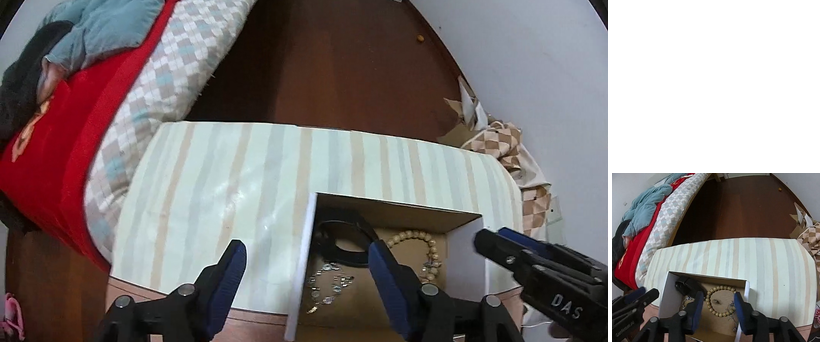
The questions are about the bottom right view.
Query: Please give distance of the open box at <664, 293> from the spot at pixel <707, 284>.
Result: Approx. 10.6 centimetres.
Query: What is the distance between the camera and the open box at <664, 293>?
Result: Approx. 18.9 centimetres.
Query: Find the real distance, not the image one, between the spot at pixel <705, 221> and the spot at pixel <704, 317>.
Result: Approx. 100.4 centimetres.
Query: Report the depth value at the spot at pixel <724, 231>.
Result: Approx. 88.4 centimetres.
